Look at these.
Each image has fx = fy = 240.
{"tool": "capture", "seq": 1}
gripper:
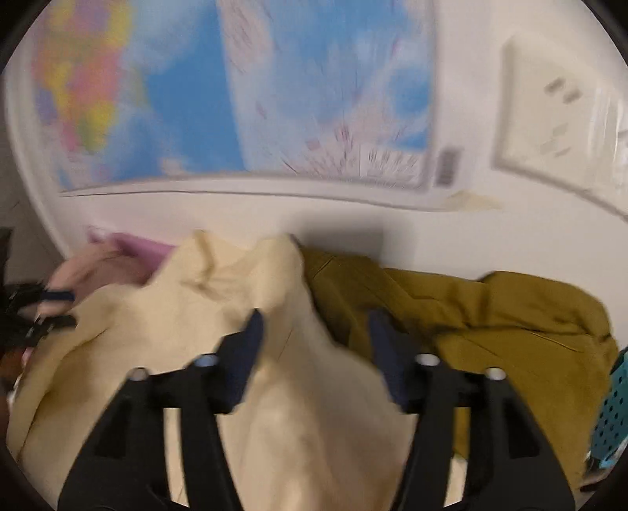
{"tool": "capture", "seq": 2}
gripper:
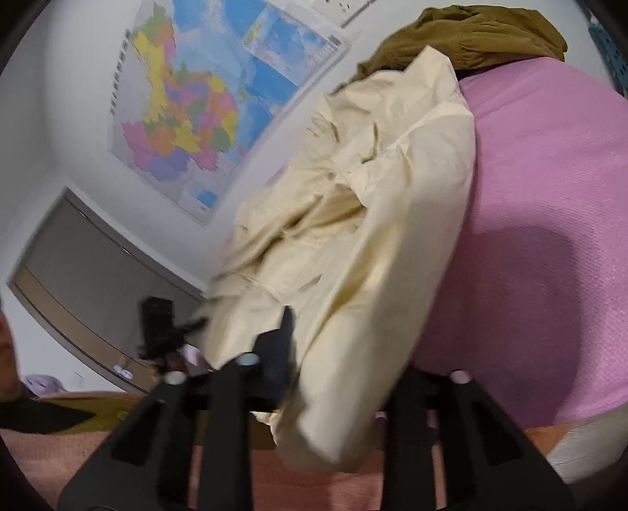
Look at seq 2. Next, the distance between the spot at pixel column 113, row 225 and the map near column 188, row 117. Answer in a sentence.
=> I get 124.0 centimetres.
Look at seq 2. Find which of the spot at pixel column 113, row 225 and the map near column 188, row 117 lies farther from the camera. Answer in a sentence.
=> I'd go with the spot at pixel column 113, row 225.
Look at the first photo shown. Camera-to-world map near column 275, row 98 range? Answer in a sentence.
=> The depth is 13.7 centimetres.
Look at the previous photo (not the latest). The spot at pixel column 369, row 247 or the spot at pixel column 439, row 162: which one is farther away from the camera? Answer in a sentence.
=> The spot at pixel column 369, row 247 is further.
